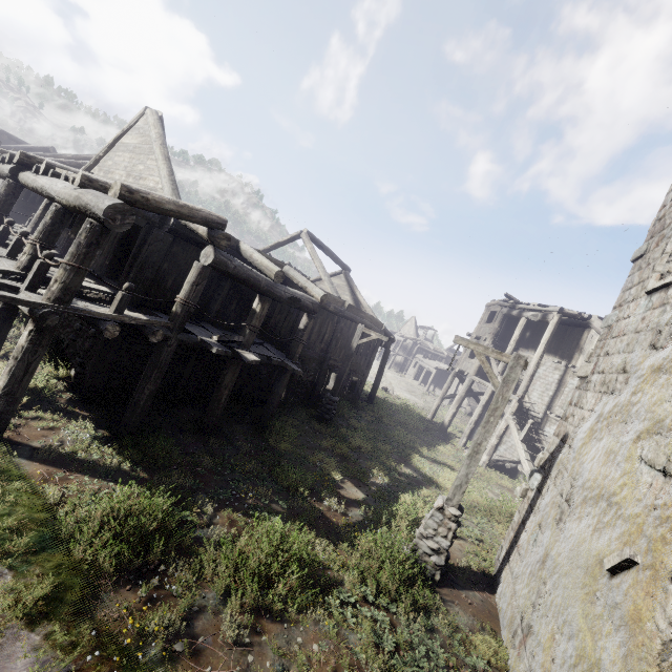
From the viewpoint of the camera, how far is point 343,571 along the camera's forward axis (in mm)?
6648

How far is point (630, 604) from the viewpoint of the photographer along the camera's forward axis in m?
3.43

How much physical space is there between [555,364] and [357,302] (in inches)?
495

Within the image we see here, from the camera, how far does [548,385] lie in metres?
20.0

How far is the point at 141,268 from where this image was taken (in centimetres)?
924

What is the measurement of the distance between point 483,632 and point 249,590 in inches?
167

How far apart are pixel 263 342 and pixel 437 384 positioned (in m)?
32.7

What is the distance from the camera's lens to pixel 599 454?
18.0ft

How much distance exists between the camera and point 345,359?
50.7ft

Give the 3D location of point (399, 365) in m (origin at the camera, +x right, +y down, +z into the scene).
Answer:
(9.49, 4.47, 50.19)

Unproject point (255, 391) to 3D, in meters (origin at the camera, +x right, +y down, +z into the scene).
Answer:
(-3.37, 2.32, 14.12)

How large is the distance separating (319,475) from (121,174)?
12678 millimetres

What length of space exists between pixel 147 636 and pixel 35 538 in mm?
2109

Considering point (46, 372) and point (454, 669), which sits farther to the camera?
point (46, 372)

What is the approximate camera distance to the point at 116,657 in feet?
11.8

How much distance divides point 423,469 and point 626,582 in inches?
444

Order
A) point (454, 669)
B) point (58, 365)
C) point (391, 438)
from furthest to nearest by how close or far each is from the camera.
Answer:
point (391, 438)
point (58, 365)
point (454, 669)

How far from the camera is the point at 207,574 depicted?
17.7ft

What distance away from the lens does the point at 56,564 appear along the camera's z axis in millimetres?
4355

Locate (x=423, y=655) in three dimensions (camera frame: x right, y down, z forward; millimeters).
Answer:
(1326, 4836, 5082)

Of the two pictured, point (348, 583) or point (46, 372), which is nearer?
point (348, 583)

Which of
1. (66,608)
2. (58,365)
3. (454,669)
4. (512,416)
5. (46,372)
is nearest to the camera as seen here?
(66,608)

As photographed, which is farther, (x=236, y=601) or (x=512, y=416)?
(x=512, y=416)
